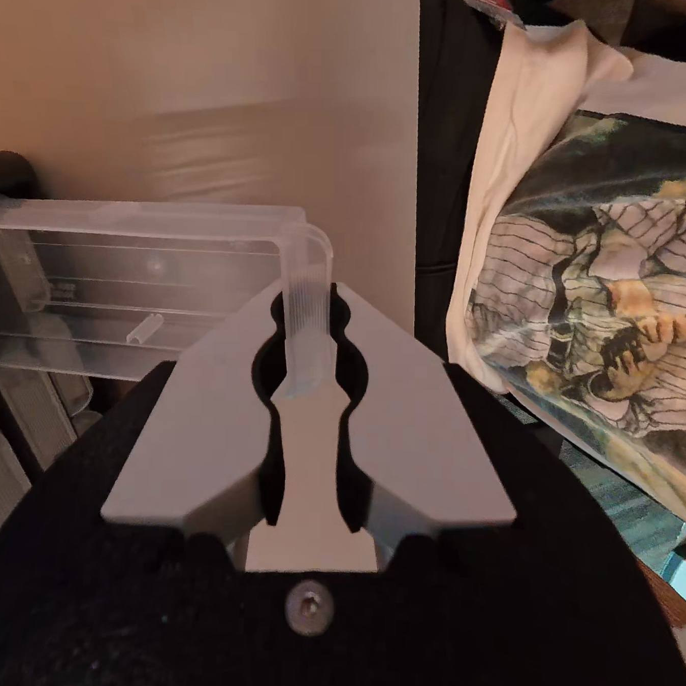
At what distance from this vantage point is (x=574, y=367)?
1.129 ft

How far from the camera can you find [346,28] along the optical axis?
0.234m

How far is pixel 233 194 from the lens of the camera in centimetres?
25.0

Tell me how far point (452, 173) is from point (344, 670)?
37.0cm

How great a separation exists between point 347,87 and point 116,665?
282 millimetres

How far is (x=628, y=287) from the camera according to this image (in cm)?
28.9

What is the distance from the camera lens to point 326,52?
235 millimetres

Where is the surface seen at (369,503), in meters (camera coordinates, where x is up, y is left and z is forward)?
(-0.028, -0.004, 0.072)

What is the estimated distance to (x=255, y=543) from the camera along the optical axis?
39.2 centimetres

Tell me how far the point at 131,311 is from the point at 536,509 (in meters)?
0.165

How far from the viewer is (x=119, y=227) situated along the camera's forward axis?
120 millimetres

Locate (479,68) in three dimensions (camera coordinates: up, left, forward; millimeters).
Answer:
(227, -111, 338)

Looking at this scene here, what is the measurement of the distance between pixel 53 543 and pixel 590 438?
407 mm

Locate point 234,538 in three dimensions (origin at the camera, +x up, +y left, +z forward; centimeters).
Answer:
(-3.4, 1.9, 7.1)

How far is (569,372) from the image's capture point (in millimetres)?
348

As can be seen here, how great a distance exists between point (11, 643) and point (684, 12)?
716 mm

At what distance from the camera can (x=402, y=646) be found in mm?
49
